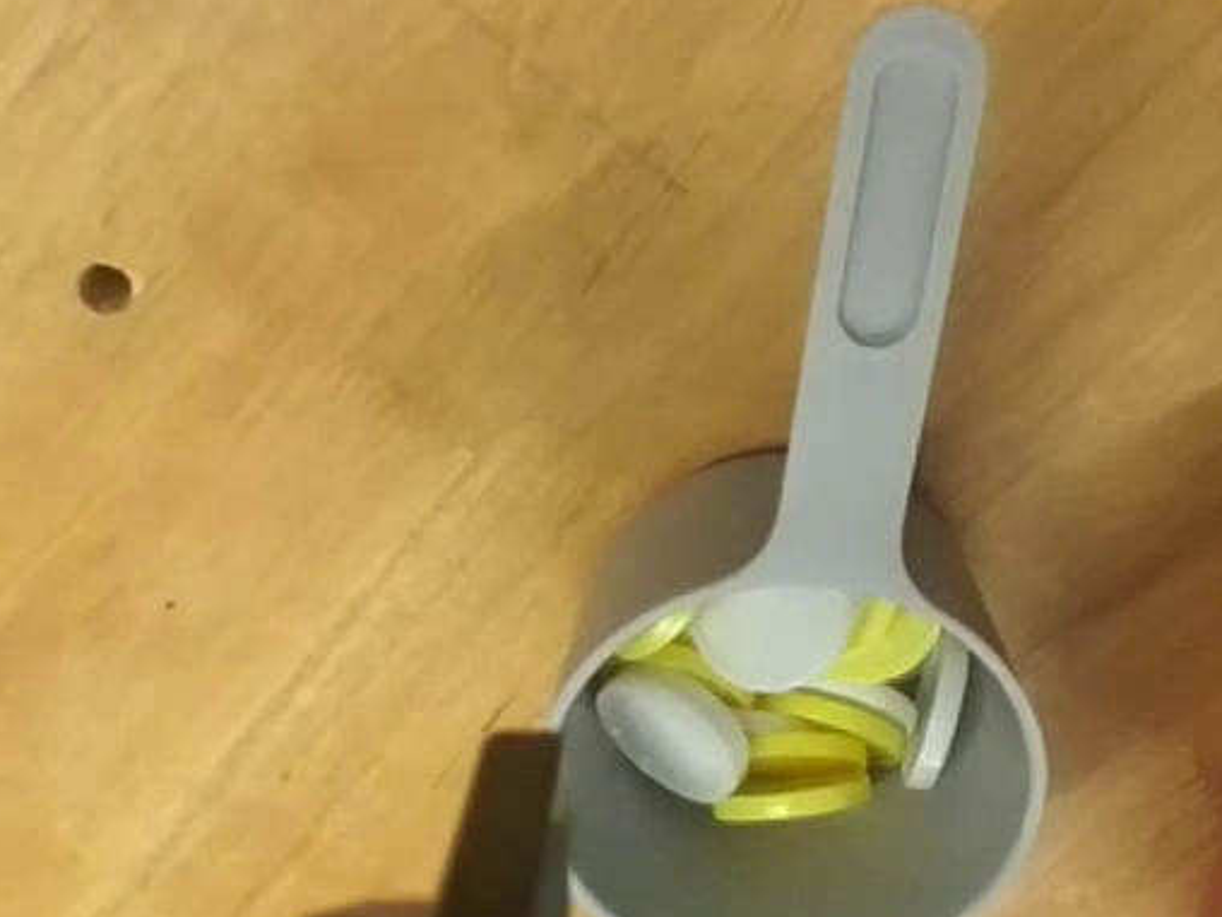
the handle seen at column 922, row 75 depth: 24 centimetres
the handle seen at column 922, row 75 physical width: 2 centimetres
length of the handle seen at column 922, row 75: 9 centimetres
